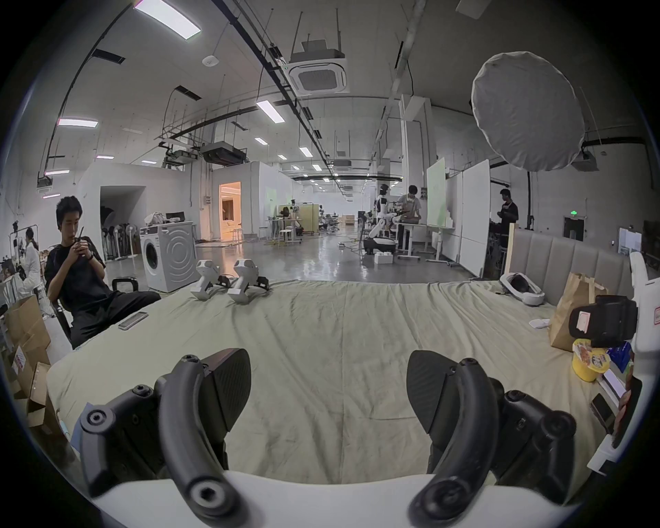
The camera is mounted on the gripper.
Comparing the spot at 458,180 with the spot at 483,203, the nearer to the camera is the spot at 483,203.
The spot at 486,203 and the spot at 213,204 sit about 8.04 m from each other.
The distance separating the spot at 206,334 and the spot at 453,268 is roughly 3.69 m.
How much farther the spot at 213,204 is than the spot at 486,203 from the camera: 4.31 m.
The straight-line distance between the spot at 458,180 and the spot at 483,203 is 1.06 m.
